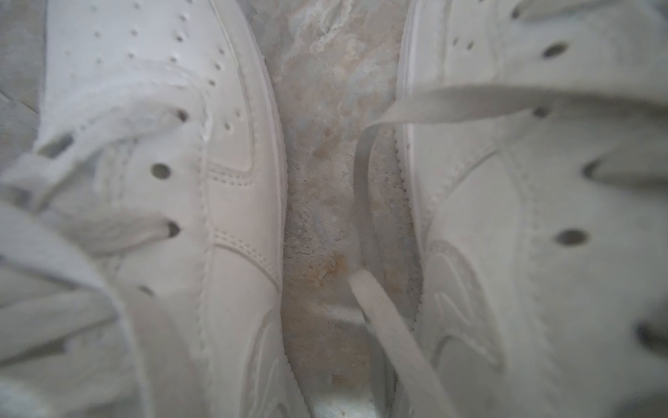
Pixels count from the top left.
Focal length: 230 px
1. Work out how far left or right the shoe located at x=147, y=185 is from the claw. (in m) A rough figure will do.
left: 0.05 m
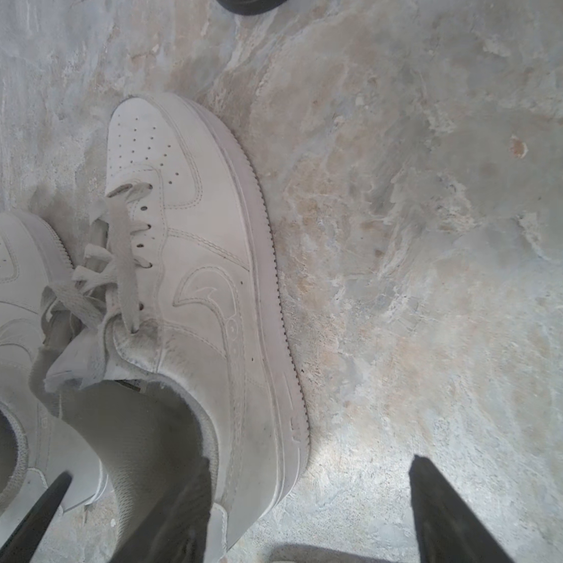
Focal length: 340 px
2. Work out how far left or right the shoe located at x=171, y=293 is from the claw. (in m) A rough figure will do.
left: 0.08 m
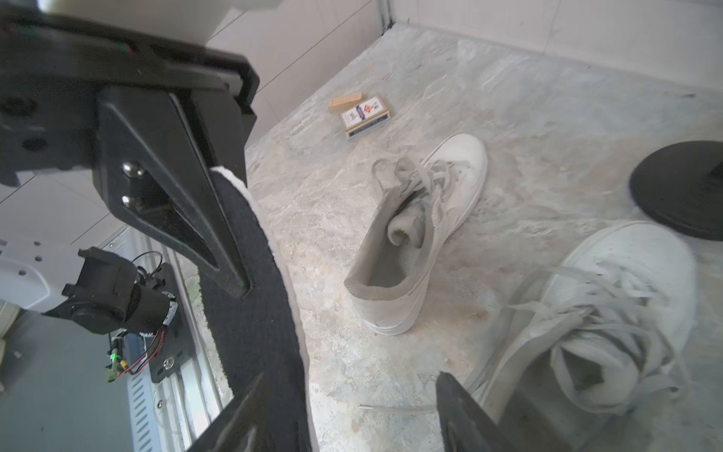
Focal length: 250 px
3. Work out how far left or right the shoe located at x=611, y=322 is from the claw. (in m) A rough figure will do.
right: 0.17 m
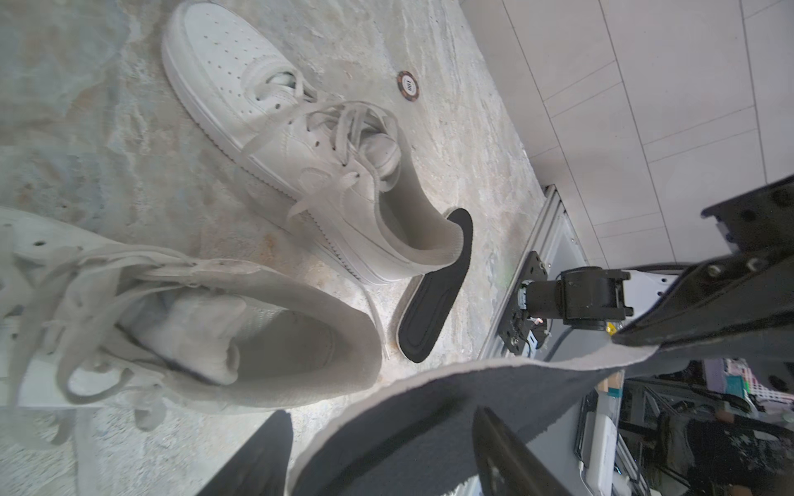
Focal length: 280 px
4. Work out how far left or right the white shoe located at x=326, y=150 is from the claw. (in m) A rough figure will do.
left: 0.04 m
